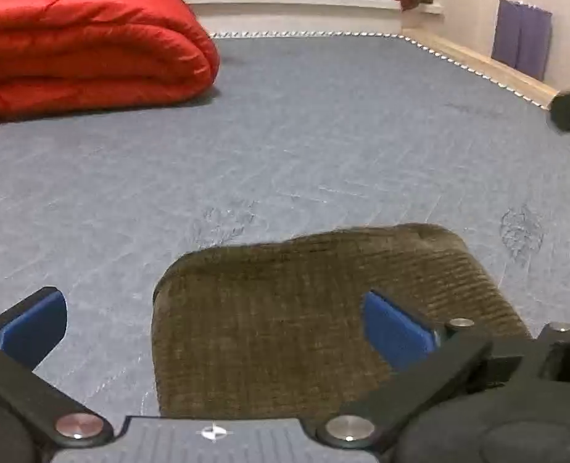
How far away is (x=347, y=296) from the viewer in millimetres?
374

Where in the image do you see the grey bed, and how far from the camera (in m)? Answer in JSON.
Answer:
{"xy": [169, 152], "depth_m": 0.714}

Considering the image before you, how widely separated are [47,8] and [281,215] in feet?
1.75

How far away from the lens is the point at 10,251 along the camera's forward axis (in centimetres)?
47.9

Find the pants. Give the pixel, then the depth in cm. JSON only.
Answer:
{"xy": [324, 312], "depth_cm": 36.2}

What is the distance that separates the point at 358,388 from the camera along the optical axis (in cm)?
31.2

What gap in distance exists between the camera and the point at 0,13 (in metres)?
0.61

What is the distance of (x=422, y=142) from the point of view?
2.722ft

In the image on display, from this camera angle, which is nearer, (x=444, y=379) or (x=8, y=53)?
(x=444, y=379)

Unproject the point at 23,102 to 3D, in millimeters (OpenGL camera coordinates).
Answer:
(-488, 238, -746)

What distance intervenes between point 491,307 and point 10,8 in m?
0.82

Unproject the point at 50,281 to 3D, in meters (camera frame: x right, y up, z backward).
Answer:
(-0.249, -0.058, -0.451)

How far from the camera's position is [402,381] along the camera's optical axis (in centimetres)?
8.1

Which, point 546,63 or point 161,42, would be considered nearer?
point 161,42

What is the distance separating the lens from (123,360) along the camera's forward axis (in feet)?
1.27

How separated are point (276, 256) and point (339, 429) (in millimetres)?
320

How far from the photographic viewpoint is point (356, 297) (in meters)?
0.37

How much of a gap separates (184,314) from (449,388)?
0.28 m

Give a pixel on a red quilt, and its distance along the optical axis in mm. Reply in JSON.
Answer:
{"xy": [65, 53], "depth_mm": 719}

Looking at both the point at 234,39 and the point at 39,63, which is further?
the point at 234,39
